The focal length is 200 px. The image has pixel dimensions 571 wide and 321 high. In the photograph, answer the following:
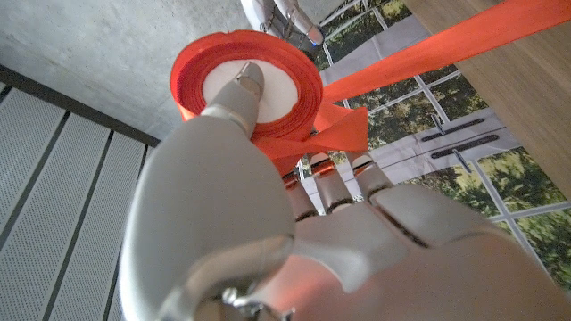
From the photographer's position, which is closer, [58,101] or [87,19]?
[87,19]

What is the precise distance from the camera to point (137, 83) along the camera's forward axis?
107.8cm

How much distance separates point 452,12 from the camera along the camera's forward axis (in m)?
0.446

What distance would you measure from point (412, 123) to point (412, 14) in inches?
14.88

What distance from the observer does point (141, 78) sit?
105.9 cm

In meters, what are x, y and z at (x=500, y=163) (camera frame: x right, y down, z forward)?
(0.452, -0.004, 0.410)

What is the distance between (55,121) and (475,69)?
1.679 metres

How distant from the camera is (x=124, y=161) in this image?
3.990 ft

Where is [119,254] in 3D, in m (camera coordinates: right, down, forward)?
(-0.849, 0.429, 1.041)

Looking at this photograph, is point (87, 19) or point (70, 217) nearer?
point (87, 19)

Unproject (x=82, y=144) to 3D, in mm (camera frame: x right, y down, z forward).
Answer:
(-1069, -103, 1069)

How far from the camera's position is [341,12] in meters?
0.828

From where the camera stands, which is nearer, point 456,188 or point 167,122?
point 456,188

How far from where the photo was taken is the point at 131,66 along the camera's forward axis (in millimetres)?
1001

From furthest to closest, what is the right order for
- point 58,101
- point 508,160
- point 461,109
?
point 58,101
point 461,109
point 508,160

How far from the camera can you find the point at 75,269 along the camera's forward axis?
89.0 cm

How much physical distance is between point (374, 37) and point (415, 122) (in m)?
0.354

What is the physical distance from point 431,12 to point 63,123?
63.76 inches

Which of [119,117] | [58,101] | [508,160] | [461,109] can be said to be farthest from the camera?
[119,117]

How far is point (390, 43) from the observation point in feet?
2.138

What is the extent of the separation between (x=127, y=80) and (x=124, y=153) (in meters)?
0.418

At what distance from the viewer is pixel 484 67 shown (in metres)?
0.418

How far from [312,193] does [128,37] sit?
3.370ft
